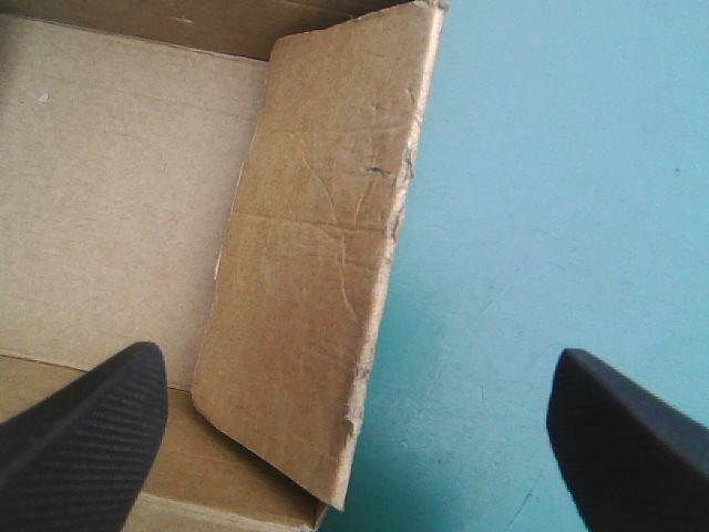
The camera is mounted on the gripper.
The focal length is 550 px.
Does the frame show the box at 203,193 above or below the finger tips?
above
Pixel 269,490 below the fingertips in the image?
yes
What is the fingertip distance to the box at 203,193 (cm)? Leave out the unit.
19.1
